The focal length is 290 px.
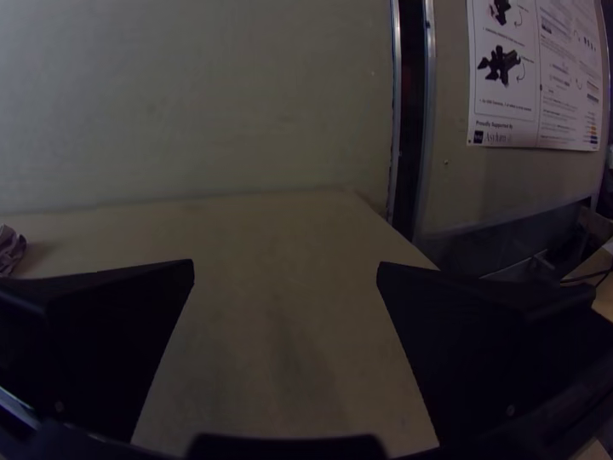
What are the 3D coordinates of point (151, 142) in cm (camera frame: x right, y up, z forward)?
(-29.4, 16.0, 48.1)

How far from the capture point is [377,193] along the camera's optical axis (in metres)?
0.64

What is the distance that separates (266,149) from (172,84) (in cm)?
22.2

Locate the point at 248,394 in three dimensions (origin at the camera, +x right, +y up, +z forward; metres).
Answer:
(-0.041, -0.125, 0.192)

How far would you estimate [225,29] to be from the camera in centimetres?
42.5

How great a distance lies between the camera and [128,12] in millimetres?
358

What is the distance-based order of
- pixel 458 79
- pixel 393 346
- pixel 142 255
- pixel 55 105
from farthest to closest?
pixel 458 79 → pixel 55 105 → pixel 142 255 → pixel 393 346

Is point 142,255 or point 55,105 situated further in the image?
point 55,105

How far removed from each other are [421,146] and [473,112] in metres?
0.19

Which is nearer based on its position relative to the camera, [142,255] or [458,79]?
[142,255]

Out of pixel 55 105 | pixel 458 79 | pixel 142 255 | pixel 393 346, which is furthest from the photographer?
pixel 458 79

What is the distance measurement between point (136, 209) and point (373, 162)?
491 millimetres

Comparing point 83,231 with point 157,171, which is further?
point 157,171

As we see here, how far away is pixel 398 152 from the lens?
602mm

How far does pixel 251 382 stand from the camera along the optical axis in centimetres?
20.3

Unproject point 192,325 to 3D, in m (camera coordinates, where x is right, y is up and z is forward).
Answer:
(-0.105, -0.093, 0.252)

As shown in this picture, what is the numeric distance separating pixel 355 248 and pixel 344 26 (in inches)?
16.76

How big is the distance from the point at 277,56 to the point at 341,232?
0.34 meters

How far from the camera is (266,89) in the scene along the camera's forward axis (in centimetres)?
49.3

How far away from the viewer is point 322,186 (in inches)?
23.61

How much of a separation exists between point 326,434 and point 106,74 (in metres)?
0.62

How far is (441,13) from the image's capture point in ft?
1.54

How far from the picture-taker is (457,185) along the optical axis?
677 mm
